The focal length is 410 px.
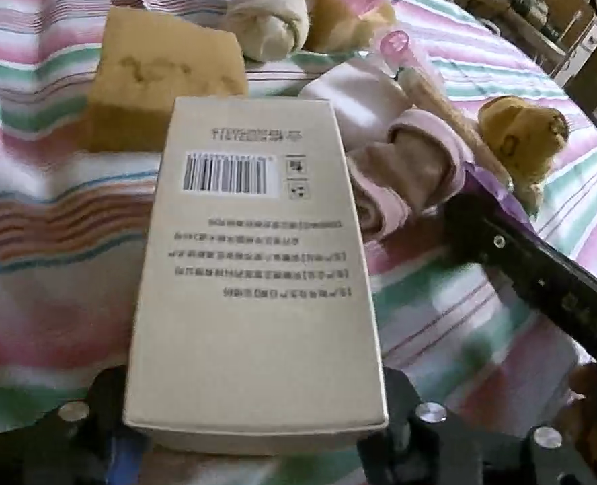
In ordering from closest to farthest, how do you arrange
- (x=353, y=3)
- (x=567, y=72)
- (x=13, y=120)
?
(x=13, y=120) → (x=353, y=3) → (x=567, y=72)

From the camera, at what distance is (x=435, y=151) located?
20.1 cm

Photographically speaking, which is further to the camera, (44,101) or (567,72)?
(567,72)

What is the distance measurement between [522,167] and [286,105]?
0.638 feet

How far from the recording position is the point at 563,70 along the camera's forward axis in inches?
72.73

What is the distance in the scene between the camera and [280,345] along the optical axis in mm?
80

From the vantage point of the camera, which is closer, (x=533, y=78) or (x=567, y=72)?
(x=533, y=78)

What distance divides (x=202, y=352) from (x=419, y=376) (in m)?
0.11

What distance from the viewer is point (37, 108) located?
0.17 meters

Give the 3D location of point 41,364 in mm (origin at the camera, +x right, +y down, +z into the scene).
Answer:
(-79, 40, 108)

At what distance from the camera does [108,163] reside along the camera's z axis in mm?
157

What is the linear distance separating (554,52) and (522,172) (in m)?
1.73

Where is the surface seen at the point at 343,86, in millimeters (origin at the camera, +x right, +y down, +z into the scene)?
(29, -95, 240)

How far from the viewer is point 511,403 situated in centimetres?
16.9

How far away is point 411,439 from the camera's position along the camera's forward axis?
0.253ft

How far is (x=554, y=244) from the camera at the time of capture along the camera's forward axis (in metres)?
0.28

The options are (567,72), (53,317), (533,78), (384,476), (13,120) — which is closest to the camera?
(384,476)

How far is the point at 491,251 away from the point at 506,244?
0.01m

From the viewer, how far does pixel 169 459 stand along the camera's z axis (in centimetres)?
10.6

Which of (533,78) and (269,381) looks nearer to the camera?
(269,381)

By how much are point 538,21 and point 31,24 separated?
190.1cm

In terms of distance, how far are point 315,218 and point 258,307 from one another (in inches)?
1.09

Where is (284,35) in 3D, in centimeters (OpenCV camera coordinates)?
(-0.6, -12.2, 22.4)
